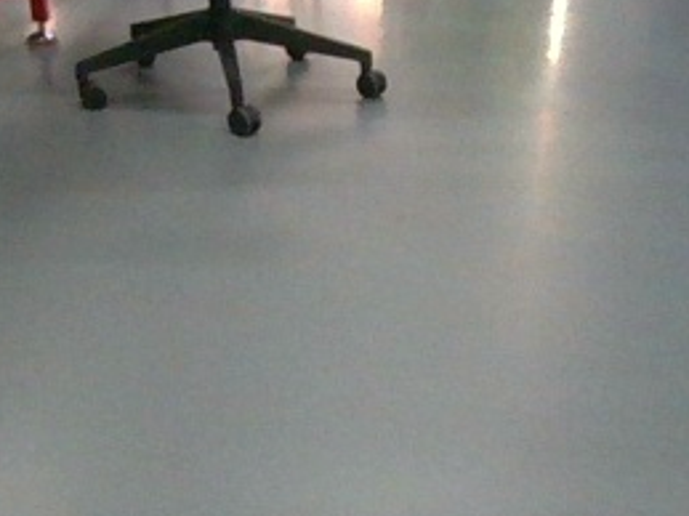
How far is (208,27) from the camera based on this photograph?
7.605 feet

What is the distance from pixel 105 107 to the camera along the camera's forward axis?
228.9 cm

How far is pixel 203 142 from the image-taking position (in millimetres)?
2090

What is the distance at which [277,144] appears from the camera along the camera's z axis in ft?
6.818

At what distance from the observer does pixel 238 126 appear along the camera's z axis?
2126mm
